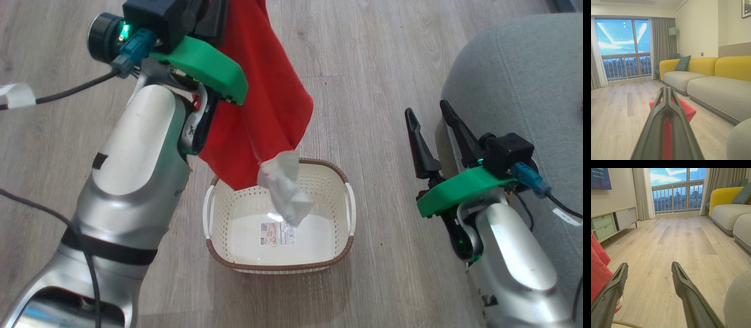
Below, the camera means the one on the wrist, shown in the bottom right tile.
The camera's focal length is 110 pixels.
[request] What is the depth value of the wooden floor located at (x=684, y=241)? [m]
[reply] 1.704
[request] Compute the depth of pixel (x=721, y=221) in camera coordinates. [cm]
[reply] 201.1
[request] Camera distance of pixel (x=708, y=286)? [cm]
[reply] 87.0
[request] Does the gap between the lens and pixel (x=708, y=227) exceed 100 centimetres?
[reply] yes
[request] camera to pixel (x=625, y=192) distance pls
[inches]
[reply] 104.0
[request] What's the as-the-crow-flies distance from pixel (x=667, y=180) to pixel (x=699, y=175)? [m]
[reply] 0.924
